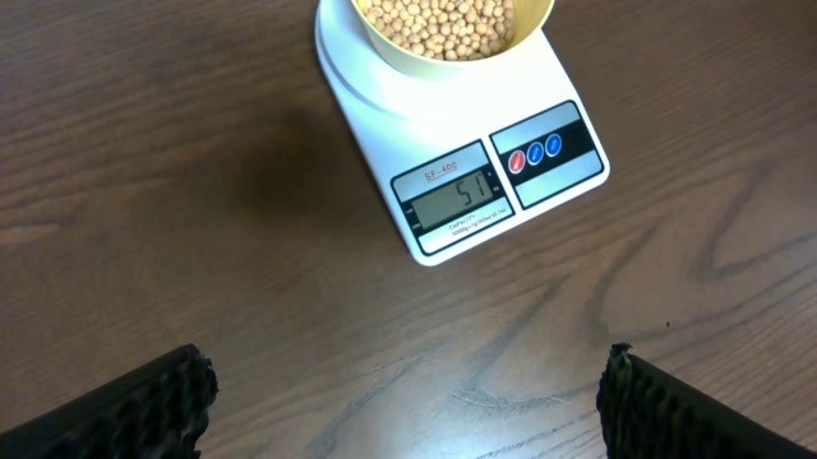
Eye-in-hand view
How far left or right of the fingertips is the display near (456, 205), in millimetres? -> right: 29 mm
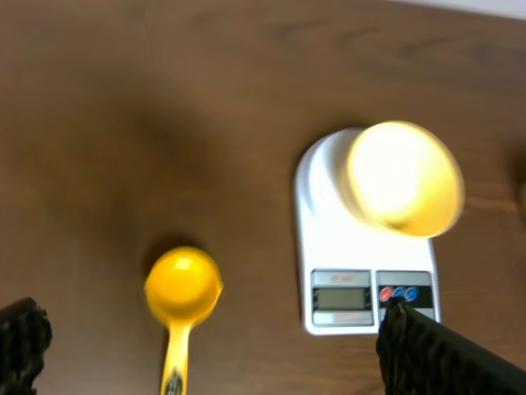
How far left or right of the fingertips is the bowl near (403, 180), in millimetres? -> right: 203 mm
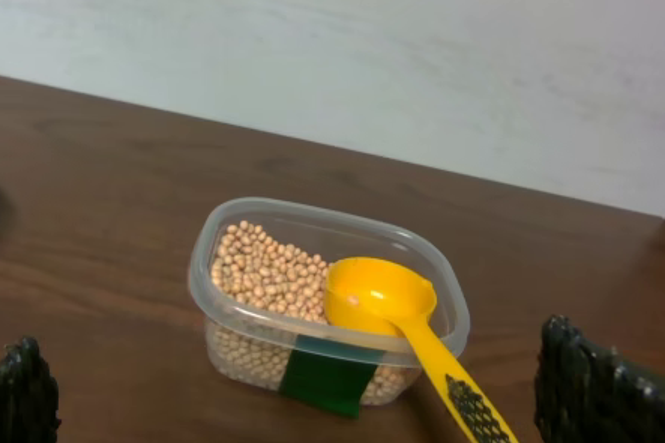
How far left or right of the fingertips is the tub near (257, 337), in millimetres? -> left: 13 mm
